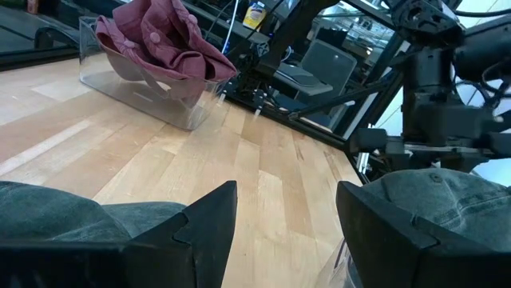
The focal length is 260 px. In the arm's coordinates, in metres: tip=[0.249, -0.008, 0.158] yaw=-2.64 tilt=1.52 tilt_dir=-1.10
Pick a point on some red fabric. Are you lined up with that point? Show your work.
Red fabric: at (152, 33)
Spot straight below the gripper: below the picture
Error right in the picture: about -0.199 m
Error up in the picture: about 0.383 m
Picture right, in the arm's axes = (cos(yaw), sin(yaw)) = (cos(-2.64), sin(-2.64)) = (-0.877, -0.481)
Picture up, in the arm's axes = (-sin(yaw), cos(yaw)) = (0.481, -0.877)
Move = error right * picture right + error up * picture up = -0.199 * (-0.877, -0.481) + 0.383 * (0.481, -0.877) = (0.359, -0.240) m
Goal = tip + move = (0.249, -0.008) + (0.359, -0.240) = (0.608, -0.248) m
Distance to move = sqrt(0.359^2 + (-0.240)^2) = 0.432 m
Lined up (within 0.02 m)? 0.432 >= 0.02, so no
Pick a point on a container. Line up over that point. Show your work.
Container: at (180, 101)
Spot straight below the gripper: below the picture
Error right in the picture: about -0.116 m
Error up in the picture: about 0.376 m
Picture right, in the arm's axes = (cos(yaw), sin(yaw)) = (cos(-2.64), sin(-2.64)) = (-0.877, -0.481)
Picture up, in the arm's axes = (-sin(yaw), cos(yaw)) = (0.481, -0.877)
Move = error right * picture right + error up * picture up = -0.116 * (-0.877, -0.481) + 0.376 * (0.481, -0.877) = (0.283, -0.274) m
Goal = tip + move = (0.249, -0.008) + (0.283, -0.274) = (0.532, -0.282) m
Distance to move = sqrt(0.283^2 + (-0.274)^2) = 0.394 m
Already lined up (within 0.02 m)? 0.394 >= 0.02, so no
